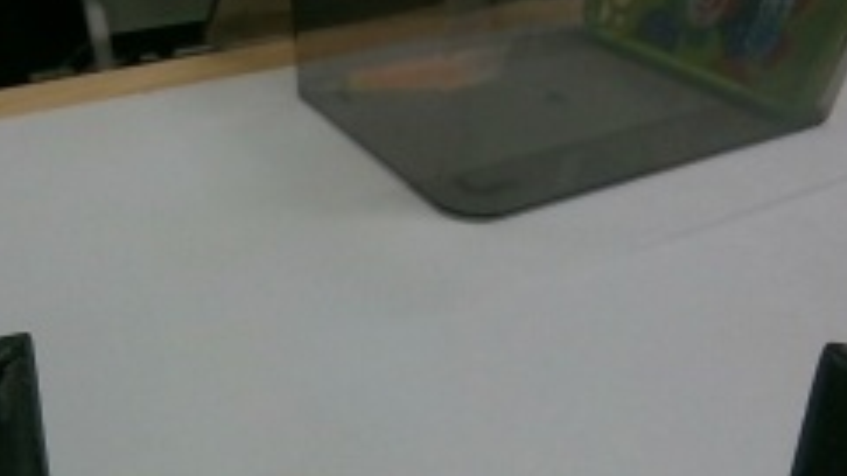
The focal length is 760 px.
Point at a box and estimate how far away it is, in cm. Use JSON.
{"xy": [540, 57], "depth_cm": 26.0}
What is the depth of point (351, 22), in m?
0.320
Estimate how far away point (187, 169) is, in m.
0.334
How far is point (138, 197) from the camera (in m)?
0.315
